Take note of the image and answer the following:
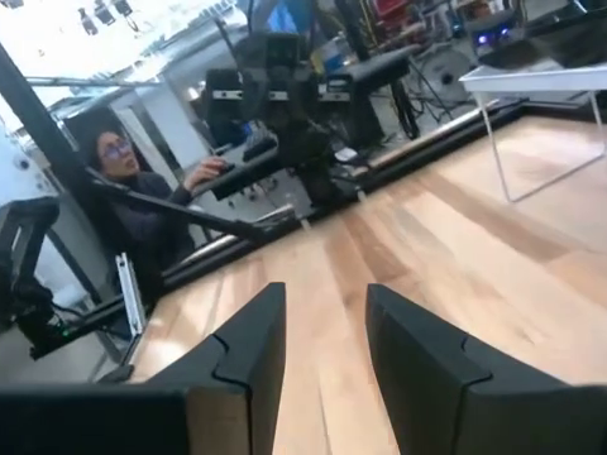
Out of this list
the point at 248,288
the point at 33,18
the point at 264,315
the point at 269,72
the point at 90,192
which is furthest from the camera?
the point at 33,18

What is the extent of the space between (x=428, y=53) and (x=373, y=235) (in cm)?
405.8

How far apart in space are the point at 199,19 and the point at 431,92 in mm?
2260

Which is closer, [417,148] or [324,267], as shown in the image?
[324,267]

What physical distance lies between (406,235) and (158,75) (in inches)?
148.93

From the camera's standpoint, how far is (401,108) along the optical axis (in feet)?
5.37

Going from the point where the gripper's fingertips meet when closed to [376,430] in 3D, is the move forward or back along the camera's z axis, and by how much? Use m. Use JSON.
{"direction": "forward", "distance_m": 0.177}

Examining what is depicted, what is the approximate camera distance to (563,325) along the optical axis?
0.978ft

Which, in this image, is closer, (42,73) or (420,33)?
(42,73)

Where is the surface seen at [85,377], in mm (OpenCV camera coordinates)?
(-318, 218, 579)

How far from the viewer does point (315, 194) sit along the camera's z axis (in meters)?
0.71

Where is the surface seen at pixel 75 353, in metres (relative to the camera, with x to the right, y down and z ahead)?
(-0.392, 0.216, 0.683)

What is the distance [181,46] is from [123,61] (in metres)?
0.54

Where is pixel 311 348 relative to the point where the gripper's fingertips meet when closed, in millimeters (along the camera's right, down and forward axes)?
(2, 99, 290)

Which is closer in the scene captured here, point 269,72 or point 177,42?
point 269,72

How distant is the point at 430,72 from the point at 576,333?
4177 mm

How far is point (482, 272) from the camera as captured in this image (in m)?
0.39

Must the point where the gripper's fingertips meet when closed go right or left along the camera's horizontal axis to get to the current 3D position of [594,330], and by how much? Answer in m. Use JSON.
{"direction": "right", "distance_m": 0.191}

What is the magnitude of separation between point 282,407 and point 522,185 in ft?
1.25

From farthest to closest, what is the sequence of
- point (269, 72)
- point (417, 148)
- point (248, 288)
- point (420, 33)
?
point (420, 33), point (417, 148), point (248, 288), point (269, 72)

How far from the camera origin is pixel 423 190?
2.039ft

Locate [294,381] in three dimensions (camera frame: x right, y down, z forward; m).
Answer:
(-0.009, 0.139, 0.369)

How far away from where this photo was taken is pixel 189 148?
12.870ft

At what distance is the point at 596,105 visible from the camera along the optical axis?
20.85 inches

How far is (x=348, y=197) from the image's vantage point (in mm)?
704

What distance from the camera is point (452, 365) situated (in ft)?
0.21

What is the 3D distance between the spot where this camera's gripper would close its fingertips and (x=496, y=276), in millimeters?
315
